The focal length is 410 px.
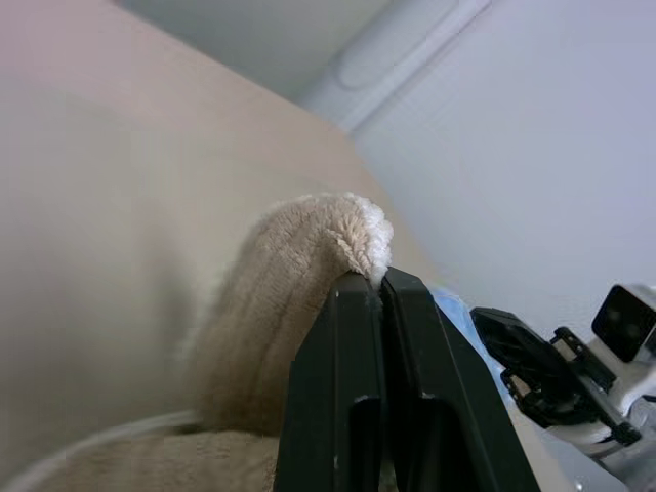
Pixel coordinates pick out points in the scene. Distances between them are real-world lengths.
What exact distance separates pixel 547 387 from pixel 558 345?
0.03 meters

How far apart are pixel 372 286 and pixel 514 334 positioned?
0.23m

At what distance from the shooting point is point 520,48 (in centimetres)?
84.3

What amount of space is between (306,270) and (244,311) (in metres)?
0.02

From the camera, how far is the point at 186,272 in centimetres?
28.1

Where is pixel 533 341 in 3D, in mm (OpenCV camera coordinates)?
(144, 65, 280)

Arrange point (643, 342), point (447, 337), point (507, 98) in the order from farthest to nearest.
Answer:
point (507, 98) → point (643, 342) → point (447, 337)

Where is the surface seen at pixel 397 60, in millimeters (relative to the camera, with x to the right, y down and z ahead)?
(165, -447, 953)

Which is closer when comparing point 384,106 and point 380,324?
point 380,324

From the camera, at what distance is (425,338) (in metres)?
0.07

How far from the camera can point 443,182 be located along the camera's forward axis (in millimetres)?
903

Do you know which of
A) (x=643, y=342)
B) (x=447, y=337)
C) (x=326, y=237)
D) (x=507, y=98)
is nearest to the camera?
(x=447, y=337)

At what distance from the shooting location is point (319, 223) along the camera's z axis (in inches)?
4.10

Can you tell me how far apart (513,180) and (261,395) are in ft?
2.82

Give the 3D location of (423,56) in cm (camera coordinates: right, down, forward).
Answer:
(22.3, -44.6, 93.0)

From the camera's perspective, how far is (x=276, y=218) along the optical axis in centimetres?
11.3

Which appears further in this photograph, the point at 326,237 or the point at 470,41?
the point at 470,41

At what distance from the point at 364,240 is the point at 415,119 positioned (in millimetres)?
912

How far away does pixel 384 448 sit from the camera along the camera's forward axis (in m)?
0.07

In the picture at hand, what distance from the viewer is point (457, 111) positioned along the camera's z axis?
2.924ft

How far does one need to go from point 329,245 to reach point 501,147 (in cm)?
86.3

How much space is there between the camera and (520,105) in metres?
0.84

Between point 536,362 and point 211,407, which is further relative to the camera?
point 536,362
